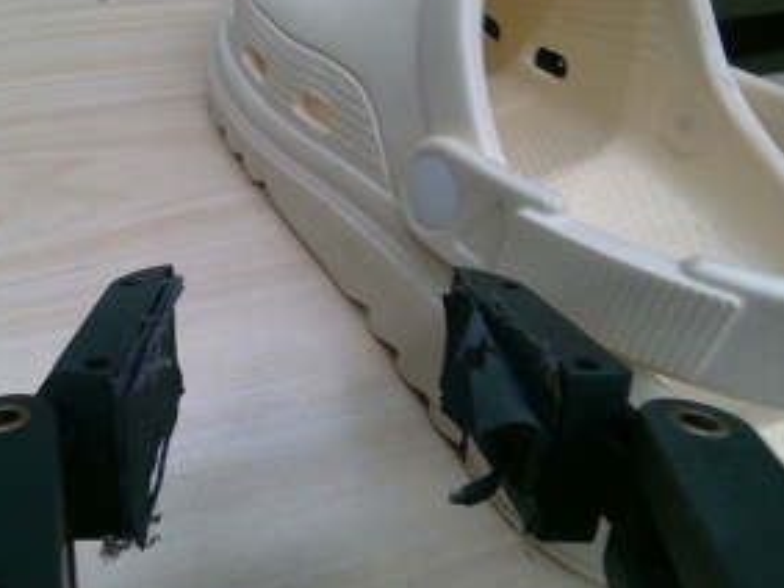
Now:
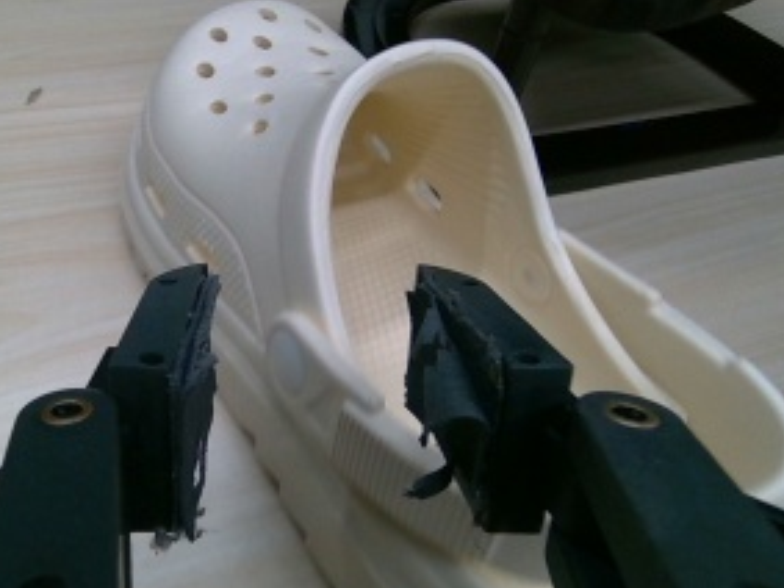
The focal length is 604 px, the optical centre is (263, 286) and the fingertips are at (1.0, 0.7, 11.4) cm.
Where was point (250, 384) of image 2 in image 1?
[370, 238]
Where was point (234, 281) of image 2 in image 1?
[354, 130]
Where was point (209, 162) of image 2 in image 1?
[322, 6]
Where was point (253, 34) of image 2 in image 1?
out of view
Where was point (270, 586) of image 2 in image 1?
[393, 454]
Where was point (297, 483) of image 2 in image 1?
[420, 350]
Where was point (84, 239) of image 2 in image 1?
[169, 124]
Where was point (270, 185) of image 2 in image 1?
[405, 12]
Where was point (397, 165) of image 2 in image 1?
[509, 37]
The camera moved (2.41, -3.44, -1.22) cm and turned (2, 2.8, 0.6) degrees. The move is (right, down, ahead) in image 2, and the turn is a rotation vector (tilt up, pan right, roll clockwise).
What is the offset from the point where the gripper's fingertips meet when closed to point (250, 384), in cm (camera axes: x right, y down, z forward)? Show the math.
In image 1: (370, 238)
Lens distortion: small
With the camera's turn undone = (370, 238) rotated by (-2, -2.8, -0.6) degrees = (339, 258)
Parallax in y = 258 - 384 = -126 px
Pixels from centre = 258 - 286 = -28 px
Depth = (focal length · move down - pixels from centre · move ahead) / parallax = (604 · (-3.44) - (-28) · (-1.22)) / (-126) = (-2077.76 - 34.16) / (-126) = -2111.92 / (-126) = 16.8 cm
Right of the camera = (x - centre x) · depth / focal length = (250 - 263) · 16.8 / 604 = -0.4 cm
Down from the camera = (y - centre y) · depth / focal length = (384 - 286) · 16.8 / 604 = 2.7 cm
From the fingertips = (right, down, depth) - fingertips = (-0.4, 2.7, 16.8) - (1.0, 0.7, 11.4) = (-1.4, 2.0, 5.4) cm
Between the fingers? no
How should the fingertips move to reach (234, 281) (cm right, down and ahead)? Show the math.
In image 1: (354, 130)
Lens distortion: small
With the camera's turn undone = (354, 130) rotated by (-2, -2.8, -0.6) degrees = (322, 152)
Parallax in y = 152 - 281 = -129 px
Pixels from centre = 152 - 286 = -134 px
Depth = (focal length · move down - pixels from centre · move ahead) / parallax = (604 · (-3.44) - (-134) · (-1.22)) / (-129) = (-2077.76 - 163.48) / (-129) = -2241.24 / (-129) = 17.4 cm
Right of the camera = (x - centre x) · depth / focal length = (234 - 263) · 17.4 / 604 = -0.8 cm
Down from the camera = (y - centre y) · depth / focal length = (281 - 286) · 17.4 / 604 = -0.1 cm
From the fingertips = (right, down, depth) - fingertips = (-0.8, -0.1, 17.4) - (1.0, 0.7, 11.4) = (-1.8, -0.8, 6.0) cm
Between the fingers? no
